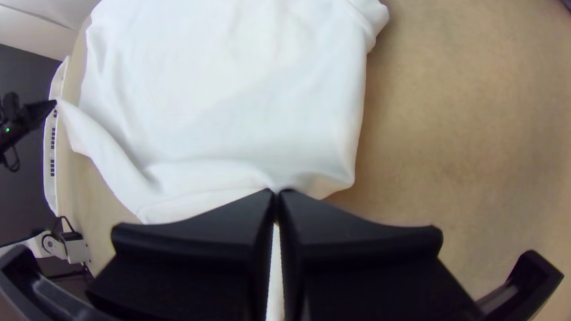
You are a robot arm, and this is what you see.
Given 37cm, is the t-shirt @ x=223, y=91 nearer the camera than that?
yes

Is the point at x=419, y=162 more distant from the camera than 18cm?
no

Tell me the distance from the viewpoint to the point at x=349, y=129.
14.4cm

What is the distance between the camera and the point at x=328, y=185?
14.9cm

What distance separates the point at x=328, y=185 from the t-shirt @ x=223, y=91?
12.2cm

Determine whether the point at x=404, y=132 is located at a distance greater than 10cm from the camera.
yes

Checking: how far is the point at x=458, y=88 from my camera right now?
12.4cm

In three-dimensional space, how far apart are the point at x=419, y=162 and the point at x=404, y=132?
2.3cm

